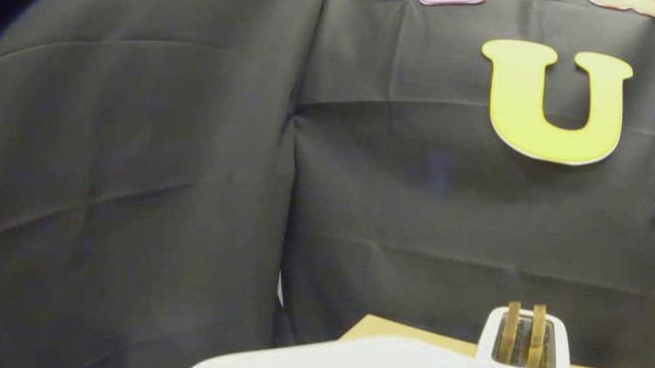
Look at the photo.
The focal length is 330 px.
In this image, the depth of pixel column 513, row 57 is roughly 61.1 cm.
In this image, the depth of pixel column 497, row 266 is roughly 62.7 cm.
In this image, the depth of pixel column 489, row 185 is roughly 64.3 cm.
